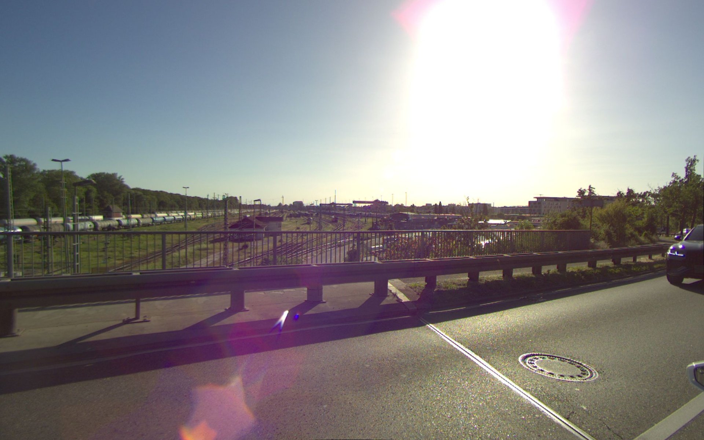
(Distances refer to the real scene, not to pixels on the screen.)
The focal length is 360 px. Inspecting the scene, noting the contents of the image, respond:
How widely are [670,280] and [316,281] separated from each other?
33.1 feet

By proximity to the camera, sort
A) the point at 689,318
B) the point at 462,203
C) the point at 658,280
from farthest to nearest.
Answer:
the point at 462,203, the point at 658,280, the point at 689,318

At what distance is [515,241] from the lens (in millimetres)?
14821

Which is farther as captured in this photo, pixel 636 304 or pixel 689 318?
pixel 636 304

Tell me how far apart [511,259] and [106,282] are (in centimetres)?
807

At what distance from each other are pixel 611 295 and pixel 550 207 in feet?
42.3

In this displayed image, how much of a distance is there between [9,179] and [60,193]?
3246 cm

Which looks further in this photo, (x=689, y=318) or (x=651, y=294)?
(x=651, y=294)

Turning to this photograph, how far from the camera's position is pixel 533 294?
25.4ft

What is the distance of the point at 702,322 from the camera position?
18.9 feet

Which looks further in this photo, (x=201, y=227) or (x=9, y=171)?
(x=9, y=171)

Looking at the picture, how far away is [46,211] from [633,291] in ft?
137

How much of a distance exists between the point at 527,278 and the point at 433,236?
224 inches

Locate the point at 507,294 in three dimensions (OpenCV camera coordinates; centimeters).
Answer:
(326, 147, 770)

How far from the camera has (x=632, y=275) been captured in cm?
1080

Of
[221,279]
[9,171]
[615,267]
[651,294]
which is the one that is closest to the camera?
[221,279]

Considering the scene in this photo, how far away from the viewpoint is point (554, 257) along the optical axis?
387 inches

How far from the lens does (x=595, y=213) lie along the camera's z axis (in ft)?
80.1

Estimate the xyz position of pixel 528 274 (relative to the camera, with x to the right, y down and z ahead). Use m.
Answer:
(4.13, 1.18, 8.59)

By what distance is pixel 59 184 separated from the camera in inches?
975

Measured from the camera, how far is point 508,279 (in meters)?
8.22

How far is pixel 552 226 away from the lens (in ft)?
51.7

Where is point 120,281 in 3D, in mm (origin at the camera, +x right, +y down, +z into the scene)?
(-2978, 720, 4585)
